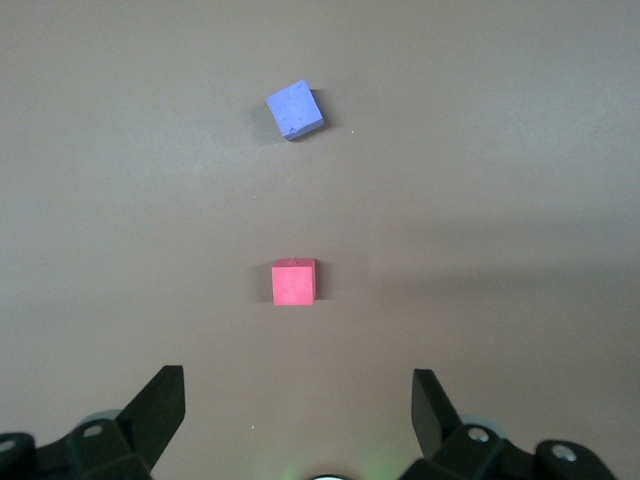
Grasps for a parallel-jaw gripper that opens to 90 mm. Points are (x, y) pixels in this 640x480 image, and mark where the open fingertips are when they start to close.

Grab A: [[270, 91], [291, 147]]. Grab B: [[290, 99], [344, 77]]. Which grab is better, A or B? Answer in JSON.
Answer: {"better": "A", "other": "finger_hits_object"}

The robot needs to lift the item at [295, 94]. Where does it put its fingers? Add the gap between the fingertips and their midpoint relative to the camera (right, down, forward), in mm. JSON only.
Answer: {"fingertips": [[271, 125], [321, 100]], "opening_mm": 81, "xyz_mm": [-39, -192, 565]}

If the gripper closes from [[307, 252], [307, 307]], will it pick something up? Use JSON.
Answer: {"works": true}

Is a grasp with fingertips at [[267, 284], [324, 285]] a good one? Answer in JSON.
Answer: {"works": true}

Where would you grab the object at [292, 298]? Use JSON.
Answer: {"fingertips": [[269, 280], [321, 280]]}

